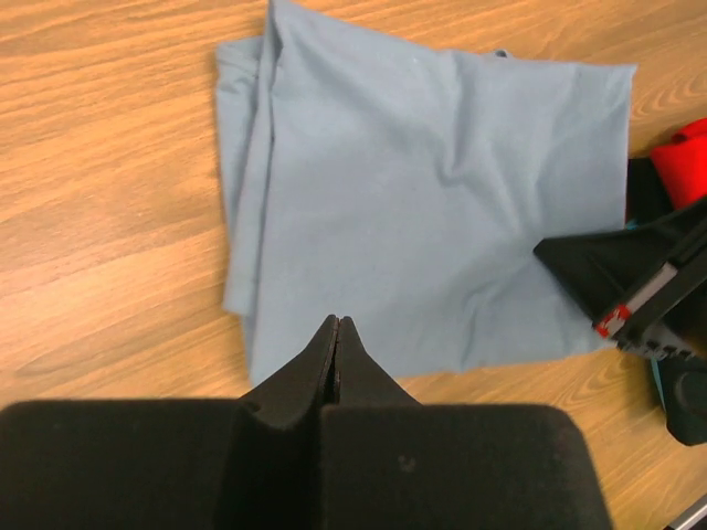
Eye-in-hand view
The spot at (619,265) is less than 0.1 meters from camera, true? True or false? false
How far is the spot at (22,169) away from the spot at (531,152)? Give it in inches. 12.7 inches
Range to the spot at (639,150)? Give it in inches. 15.3 inches
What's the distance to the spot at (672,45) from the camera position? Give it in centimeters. 39.5 centimeters
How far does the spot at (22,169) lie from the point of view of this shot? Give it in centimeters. 23.5 centimeters
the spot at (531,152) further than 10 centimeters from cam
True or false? true
